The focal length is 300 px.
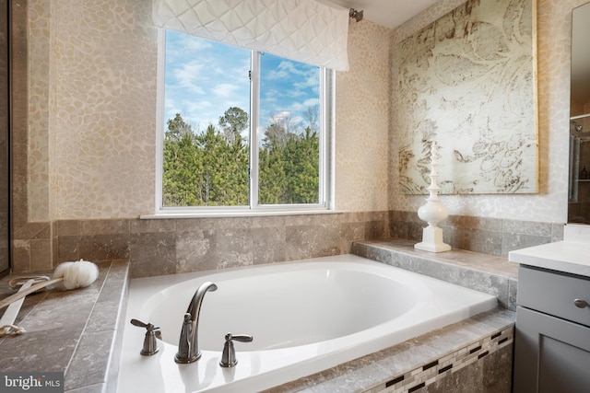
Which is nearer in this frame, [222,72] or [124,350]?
[124,350]

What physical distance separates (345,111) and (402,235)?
3.90ft

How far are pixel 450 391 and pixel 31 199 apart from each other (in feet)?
6.60

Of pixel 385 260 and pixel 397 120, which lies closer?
pixel 385 260

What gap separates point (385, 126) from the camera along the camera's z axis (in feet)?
8.97

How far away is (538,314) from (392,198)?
1.56 meters

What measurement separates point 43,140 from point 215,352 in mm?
1359

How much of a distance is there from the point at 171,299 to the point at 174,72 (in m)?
1.43

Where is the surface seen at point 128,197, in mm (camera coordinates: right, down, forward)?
(-975, 5, 1735)

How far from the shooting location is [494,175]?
1.95 m

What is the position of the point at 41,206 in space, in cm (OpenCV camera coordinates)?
(-126, 5, 147)

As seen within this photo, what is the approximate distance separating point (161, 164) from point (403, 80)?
2.09 m

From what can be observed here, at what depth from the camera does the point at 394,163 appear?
8.86 ft

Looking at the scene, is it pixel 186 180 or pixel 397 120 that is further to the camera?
pixel 397 120

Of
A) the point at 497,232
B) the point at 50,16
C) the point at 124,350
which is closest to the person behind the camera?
the point at 124,350

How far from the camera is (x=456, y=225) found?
7.23 feet

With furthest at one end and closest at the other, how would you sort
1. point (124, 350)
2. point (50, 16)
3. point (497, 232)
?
point (497, 232) > point (50, 16) > point (124, 350)

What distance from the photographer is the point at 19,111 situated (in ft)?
4.62

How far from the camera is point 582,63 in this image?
1568 mm

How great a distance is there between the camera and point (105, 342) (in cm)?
79

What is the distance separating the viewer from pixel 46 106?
4.82 feet

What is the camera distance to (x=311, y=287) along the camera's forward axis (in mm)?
1977

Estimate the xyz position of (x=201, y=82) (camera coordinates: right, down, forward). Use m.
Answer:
(-0.64, -0.78, 2.03)
